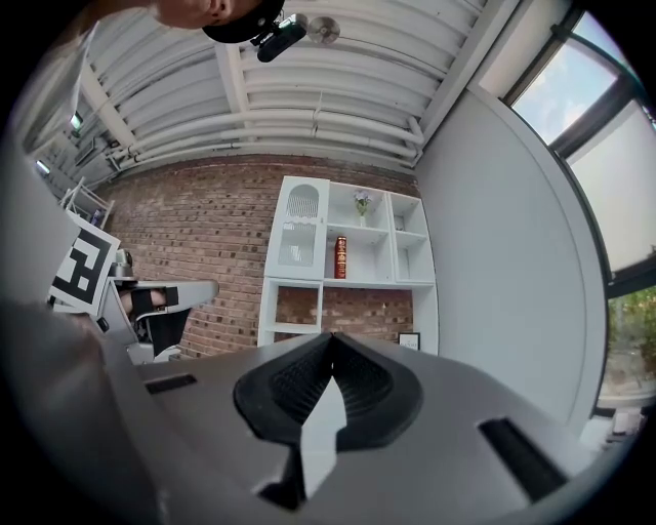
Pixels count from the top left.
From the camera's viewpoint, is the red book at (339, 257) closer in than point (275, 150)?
Yes.
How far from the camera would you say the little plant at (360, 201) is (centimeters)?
~95.6 centimeters.
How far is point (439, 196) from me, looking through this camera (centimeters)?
~114.4 centimeters.
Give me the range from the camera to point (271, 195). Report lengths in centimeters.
~122.0 centimeters.
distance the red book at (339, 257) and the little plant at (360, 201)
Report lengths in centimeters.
~39.7 centimeters.
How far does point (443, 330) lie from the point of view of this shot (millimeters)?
~1004 millimeters.
